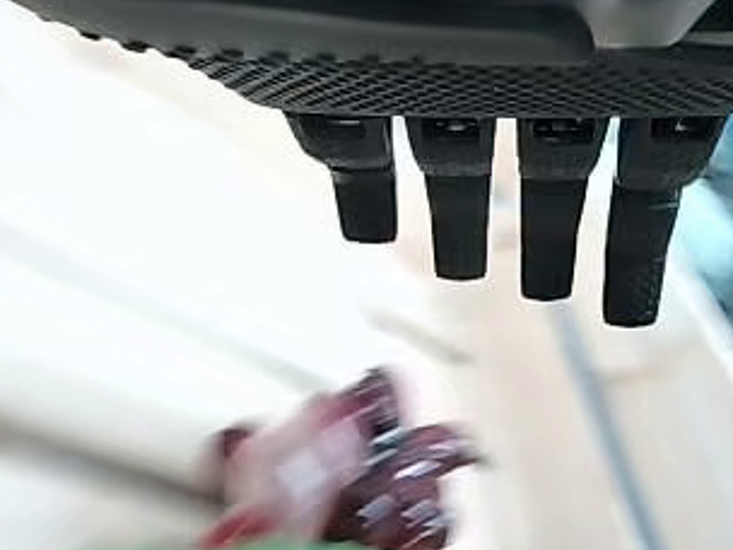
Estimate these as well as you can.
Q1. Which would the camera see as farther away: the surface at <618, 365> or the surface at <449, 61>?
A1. the surface at <618, 365>

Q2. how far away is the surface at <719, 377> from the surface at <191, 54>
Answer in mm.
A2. 265 millimeters

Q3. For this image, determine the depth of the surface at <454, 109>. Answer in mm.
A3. 91 millimeters

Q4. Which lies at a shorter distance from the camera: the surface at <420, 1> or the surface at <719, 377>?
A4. the surface at <420, 1>

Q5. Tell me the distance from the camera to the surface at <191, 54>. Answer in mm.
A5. 71 millimeters

